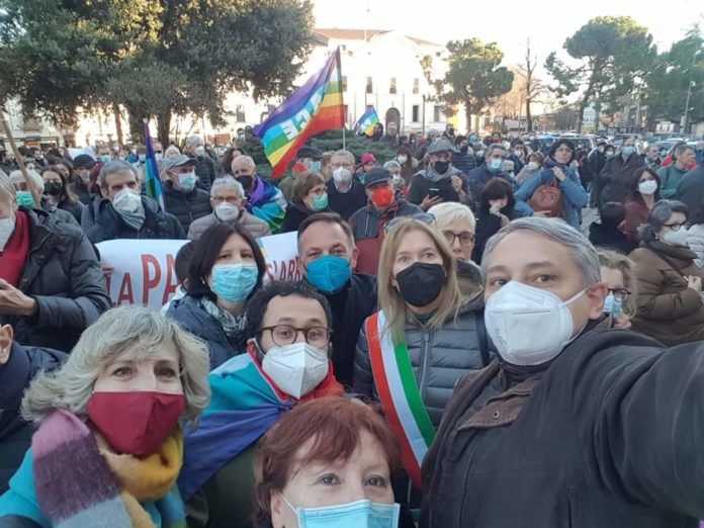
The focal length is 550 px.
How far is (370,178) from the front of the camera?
5.12 metres

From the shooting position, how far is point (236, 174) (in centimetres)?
677

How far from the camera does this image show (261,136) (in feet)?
23.7

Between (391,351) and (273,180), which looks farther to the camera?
(273,180)

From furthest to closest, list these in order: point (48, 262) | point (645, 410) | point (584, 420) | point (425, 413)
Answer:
point (48, 262) > point (425, 413) > point (584, 420) > point (645, 410)

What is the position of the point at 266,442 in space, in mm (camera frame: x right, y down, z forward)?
(-258, 539, 1648)

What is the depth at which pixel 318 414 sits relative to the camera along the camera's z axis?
5.38 feet

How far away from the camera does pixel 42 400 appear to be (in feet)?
5.54

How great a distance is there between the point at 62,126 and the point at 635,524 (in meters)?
22.9

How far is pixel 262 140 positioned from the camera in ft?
23.8

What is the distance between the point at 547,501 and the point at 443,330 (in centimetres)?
123

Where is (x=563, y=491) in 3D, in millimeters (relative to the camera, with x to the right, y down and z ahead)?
(448, 480, 1154)

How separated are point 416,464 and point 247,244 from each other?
1.46 m

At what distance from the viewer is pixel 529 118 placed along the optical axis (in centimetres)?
5138

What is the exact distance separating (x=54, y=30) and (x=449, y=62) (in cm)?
5150

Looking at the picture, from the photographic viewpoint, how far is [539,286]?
156cm

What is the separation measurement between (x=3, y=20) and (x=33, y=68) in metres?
1.70

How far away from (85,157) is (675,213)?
9.98m

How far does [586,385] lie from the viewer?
1.15 m

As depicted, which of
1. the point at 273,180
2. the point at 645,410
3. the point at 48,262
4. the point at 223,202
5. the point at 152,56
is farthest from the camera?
the point at 152,56

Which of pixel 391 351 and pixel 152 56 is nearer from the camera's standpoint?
pixel 391 351

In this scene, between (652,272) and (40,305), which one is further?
(652,272)

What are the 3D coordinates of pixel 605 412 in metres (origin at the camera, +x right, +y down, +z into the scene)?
(0.49, 0.29, 1.06)
